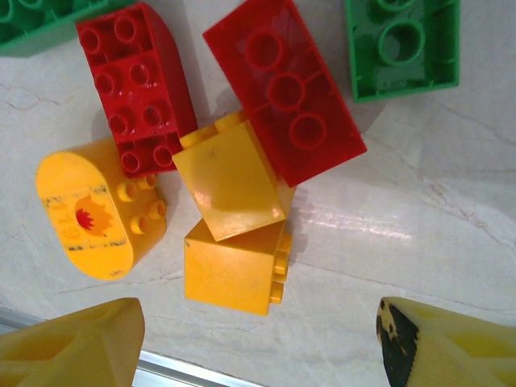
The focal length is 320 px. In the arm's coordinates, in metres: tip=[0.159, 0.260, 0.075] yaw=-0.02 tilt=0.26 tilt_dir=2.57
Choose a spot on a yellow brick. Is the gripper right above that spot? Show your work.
Yellow brick: at (237, 273)
Where the gripper would land: (280, 249)
Error right in the picture ≈ -0.017 m
Error up in the picture ≈ -0.010 m
Picture right, in the arm's axes = (cos(yaw), sin(yaw)) = (cos(-0.02), sin(-0.02)) = (1.000, -0.020)
Picture up, in the arm's axes = (-sin(yaw), cos(yaw)) = (0.020, 1.000)
Move = error right · picture right + error up · picture up = -0.017 · (1.000, -0.020) + (-0.010) · (0.020, 1.000) = (-0.017, -0.010) m
Target = tip + move = (0.159, 0.260) + (-0.017, -0.010) = (0.142, 0.250) m
Length of the move = √((-0.017)² + (-0.010)²) = 0.01972 m
Lined up (within 0.02 m)? 0.01972 < 0.02, so yes
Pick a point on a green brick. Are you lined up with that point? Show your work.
Green brick: at (404, 40)
Where the gripper would land: (280, 249)
Error right in the picture ≈ 0.039 m
Error up in the picture ≈ 0.077 m
Picture right, in the arm's axes = (cos(yaw), sin(yaw)) = (cos(-0.02), sin(-0.02)) = (1.000, -0.020)
Picture up, in the arm's axes = (-sin(yaw), cos(yaw)) = (0.020, 1.000)
Move = error right · picture right + error up · picture up = 0.039 · (1.000, -0.020) + 0.077 · (0.020, 1.000) = (0.041, 0.076) m
Target = tip + move = (0.159, 0.260) + (0.041, 0.076) = (0.200, 0.336) m
Length of the move = √(0.041² + 0.076²) = 0.086 m
Lined up (within 0.02 m)? 0.086 ≥ 0.02, so no
